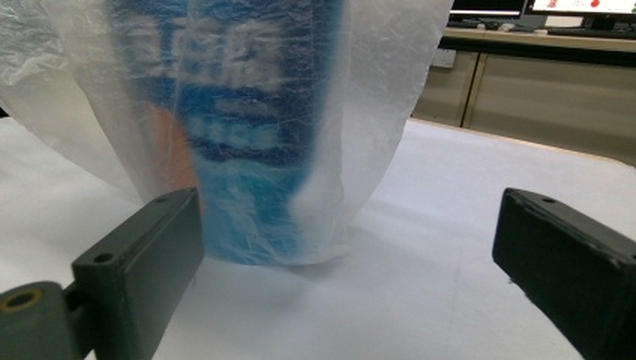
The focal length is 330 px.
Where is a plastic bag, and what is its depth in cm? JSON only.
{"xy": [252, 93], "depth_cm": 18.0}
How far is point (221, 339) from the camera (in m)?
0.186
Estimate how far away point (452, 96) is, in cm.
150.8
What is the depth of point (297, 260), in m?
0.236
